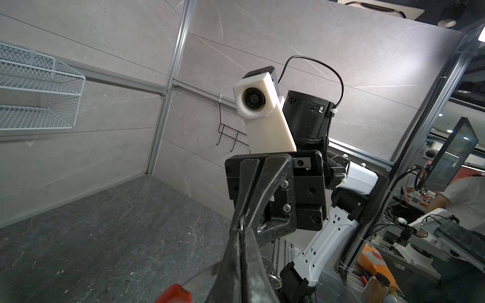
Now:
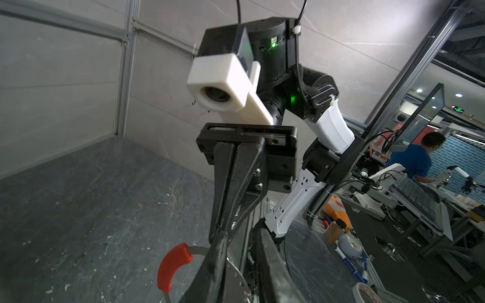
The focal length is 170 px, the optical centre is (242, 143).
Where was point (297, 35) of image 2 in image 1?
moved
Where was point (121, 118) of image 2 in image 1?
[152, 159]
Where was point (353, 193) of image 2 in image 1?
[392, 245]
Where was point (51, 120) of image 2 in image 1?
[98, 159]
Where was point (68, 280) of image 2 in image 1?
out of view
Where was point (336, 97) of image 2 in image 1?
moved
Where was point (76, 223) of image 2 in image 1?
[104, 256]
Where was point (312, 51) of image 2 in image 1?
[326, 95]
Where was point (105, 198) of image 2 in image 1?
[131, 233]
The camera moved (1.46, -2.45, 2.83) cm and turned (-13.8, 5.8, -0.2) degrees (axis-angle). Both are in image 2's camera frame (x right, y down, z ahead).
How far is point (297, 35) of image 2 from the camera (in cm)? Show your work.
Match in image 1: it moved, so can't triangulate
Depth by eye ≈ 20.6 cm
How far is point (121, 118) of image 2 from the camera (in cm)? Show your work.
Match in image 1: (152, 159)
Lens distortion: small
With the camera's turn undone = (152, 159) rotated by (13.8, -5.8, 0.2) degrees = (128, 117)
Disparity in x = 128 − 121 = 7 px, too small to triangulate
Depth by eye ≈ 81.9 cm
